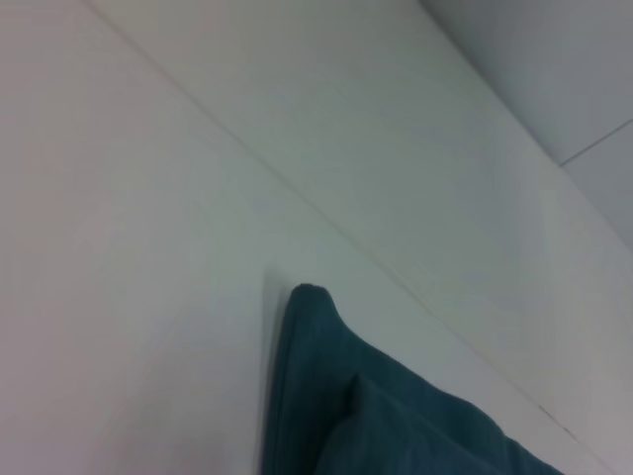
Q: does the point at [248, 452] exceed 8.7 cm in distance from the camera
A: yes
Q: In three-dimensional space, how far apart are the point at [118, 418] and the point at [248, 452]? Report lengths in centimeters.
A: Looks like 5.1 cm.
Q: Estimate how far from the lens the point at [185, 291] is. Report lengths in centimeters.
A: Maybe 23.3 cm.
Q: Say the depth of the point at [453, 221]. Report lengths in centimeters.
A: The depth is 49.2 cm.
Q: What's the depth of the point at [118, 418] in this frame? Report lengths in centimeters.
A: Depth: 18.5 cm.
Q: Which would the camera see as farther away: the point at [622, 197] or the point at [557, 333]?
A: The point at [622, 197] is the farther one.
